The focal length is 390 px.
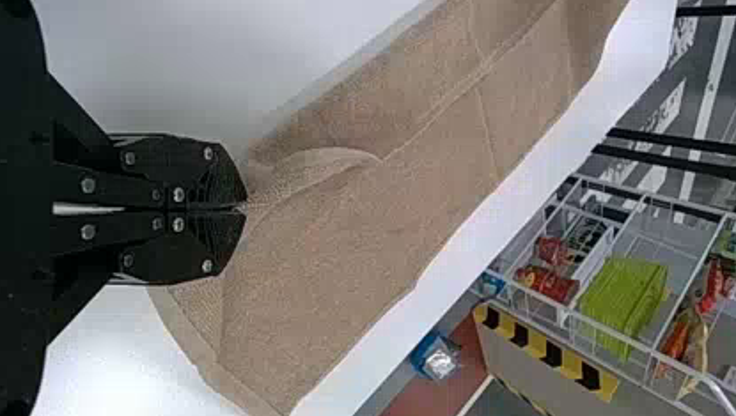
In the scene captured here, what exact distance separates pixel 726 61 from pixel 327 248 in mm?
6393

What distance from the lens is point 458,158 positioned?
0.433 m

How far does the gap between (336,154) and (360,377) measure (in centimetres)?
28.2

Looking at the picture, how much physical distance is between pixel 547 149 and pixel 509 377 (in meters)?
2.418

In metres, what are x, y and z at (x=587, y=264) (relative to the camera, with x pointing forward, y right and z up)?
(1.965, 1.140, -0.295)

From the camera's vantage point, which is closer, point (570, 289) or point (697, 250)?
point (570, 289)

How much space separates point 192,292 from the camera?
0.267m

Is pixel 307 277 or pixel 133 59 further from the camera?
pixel 307 277

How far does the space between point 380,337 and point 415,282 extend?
7.6 cm

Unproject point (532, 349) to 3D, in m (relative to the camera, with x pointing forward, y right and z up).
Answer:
(2.090, 0.906, -0.781)

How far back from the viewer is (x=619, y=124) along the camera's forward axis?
3058mm

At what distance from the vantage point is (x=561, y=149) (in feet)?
1.964

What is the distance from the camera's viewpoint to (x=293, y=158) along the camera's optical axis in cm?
28.5

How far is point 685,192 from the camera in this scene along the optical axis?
557.0 cm

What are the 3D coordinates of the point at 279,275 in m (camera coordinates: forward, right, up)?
(0.322, -0.074, -0.056)

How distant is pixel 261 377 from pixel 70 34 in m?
0.280

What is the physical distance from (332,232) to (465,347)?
2354 millimetres

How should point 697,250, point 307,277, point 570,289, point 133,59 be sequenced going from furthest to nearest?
point 697,250
point 570,289
point 307,277
point 133,59

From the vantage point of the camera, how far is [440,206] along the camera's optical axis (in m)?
0.434

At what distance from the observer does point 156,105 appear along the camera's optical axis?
0.231m

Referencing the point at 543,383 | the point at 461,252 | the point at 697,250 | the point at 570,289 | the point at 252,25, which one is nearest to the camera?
the point at 252,25

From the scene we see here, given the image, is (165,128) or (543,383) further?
(543,383)

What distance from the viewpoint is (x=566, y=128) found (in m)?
0.587
